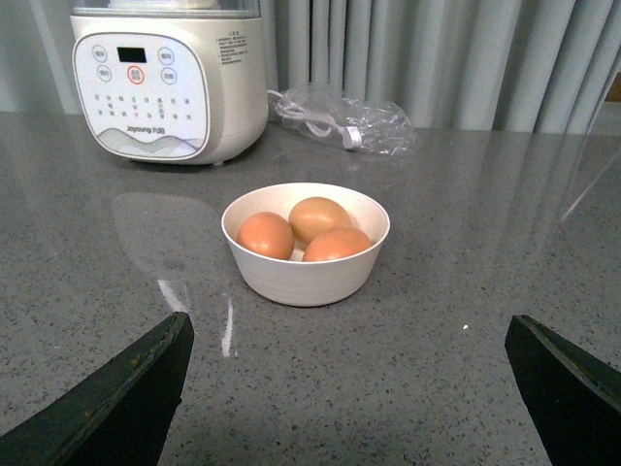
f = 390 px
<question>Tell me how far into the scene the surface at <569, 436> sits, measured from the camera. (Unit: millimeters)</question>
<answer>roughly 79mm</answer>
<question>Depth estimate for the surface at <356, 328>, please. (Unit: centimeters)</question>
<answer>roughly 24.7cm</answer>
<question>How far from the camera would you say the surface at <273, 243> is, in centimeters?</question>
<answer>roughly 26.7cm</answer>
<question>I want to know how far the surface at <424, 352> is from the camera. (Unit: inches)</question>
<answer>roughly 9.1in</answer>
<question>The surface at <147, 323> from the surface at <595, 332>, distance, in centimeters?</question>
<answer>roughly 28.9cm</answer>
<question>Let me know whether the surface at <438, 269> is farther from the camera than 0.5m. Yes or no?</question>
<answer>no</answer>
